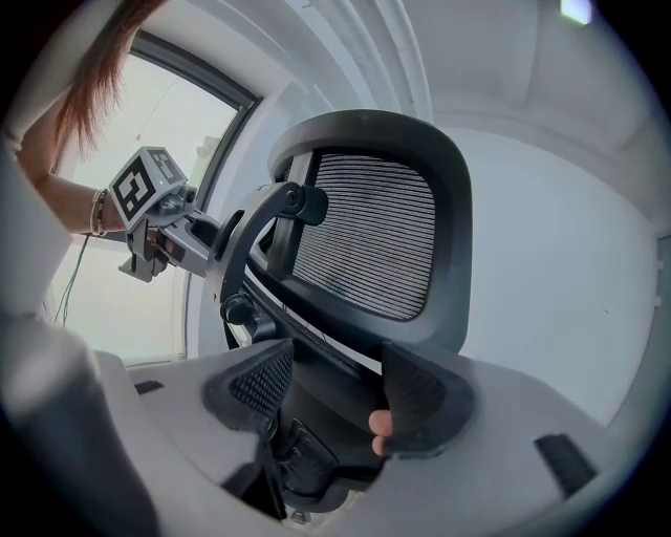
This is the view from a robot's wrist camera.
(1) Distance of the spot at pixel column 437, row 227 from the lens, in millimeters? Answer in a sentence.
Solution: The range from the camera to the spot at pixel column 437, row 227 is 99 millimeters.
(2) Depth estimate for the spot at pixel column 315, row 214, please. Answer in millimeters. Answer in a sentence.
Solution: The depth of the spot at pixel column 315, row 214 is 118 millimeters.
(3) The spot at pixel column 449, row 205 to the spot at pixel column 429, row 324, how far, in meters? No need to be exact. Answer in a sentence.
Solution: The Euclidean distance from the spot at pixel column 449, row 205 to the spot at pixel column 429, row 324 measures 0.09 meters.
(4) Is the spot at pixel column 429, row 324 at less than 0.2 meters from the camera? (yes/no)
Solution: Yes.
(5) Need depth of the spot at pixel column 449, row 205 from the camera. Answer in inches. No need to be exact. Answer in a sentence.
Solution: Seen from the camera, the spot at pixel column 449, row 205 lies at a depth of 4 inches.
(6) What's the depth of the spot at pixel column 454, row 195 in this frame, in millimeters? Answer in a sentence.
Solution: The spot at pixel column 454, row 195 lies at roughly 97 millimeters from the camera.
